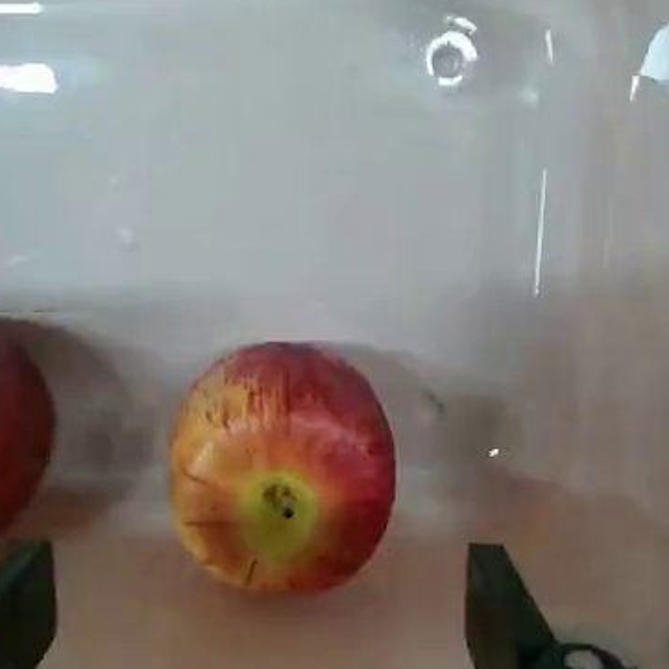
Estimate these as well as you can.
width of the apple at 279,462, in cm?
roughly 6.1cm
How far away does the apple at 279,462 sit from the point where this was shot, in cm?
roughly 18.3cm
